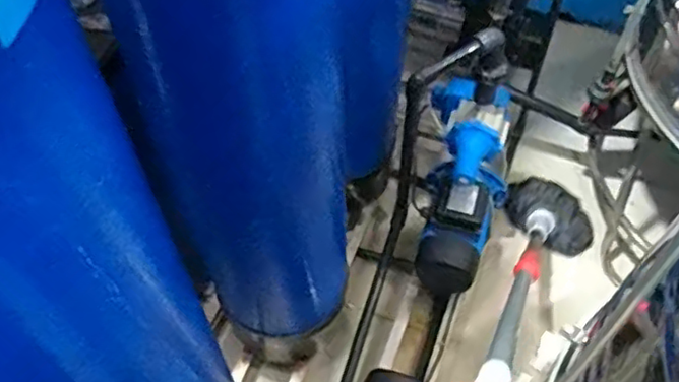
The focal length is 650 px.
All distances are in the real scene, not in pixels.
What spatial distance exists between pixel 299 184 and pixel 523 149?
0.899 m

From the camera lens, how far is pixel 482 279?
1543mm

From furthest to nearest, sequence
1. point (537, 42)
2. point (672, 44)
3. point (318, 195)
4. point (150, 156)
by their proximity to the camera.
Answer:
point (537, 42) > point (672, 44) > point (318, 195) > point (150, 156)

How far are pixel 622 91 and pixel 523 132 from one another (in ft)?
1.136

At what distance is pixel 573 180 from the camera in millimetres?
1632

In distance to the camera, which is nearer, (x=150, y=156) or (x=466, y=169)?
(x=150, y=156)

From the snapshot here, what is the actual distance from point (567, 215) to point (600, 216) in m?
0.125

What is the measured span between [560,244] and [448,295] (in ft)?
1.205

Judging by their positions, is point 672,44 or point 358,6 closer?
point 358,6

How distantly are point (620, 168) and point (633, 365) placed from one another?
3.018 feet

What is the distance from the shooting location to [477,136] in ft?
4.103

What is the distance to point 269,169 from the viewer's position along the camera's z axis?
3.258ft

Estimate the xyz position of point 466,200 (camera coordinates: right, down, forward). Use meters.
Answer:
(0.249, 0.019, 1.277)

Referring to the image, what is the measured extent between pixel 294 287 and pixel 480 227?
401 millimetres

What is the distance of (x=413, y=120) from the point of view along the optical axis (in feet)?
3.923

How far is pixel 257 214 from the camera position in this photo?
1.034m

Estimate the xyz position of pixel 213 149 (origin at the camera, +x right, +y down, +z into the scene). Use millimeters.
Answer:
(-182, -60, 942)

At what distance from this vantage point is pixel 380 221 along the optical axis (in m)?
1.563

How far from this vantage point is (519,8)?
1541 millimetres

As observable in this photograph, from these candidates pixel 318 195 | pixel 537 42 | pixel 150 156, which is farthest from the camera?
pixel 537 42

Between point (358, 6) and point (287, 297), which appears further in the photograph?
point (287, 297)

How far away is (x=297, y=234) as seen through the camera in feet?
3.533

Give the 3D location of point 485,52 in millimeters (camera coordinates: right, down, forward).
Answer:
(252, -239, 1119)
